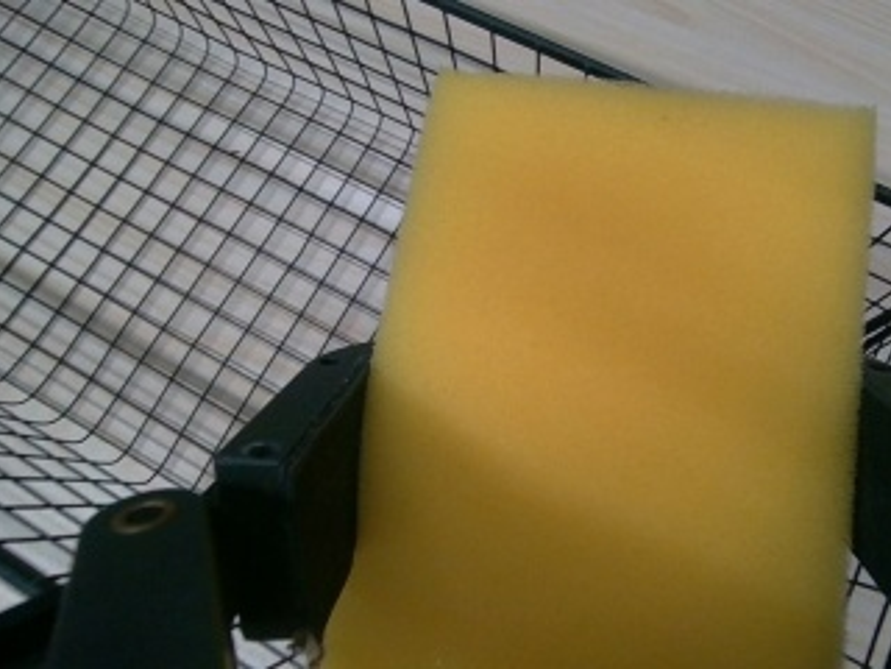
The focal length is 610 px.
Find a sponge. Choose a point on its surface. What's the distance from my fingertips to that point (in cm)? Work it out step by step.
Where the fingertips would meet: at (581, 380), depth: about 11.2 cm
Sponge: at (627, 347), depth: about 8.2 cm
Forward = object depth - fingertip depth = 8.2 - 11.2 = -3.0 cm
Right of the fingertips: about 0.4 cm
Down from the fingertips: about -0.7 cm
Total distance = sqrt(forward^2 + right^2 + down^2) = sqrt((-3.0)^2 + 0.4^2 + (-0.7)^2) = 3.1 cm
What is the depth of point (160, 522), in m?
0.062
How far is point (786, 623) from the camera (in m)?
0.077
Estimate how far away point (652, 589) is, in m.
0.078
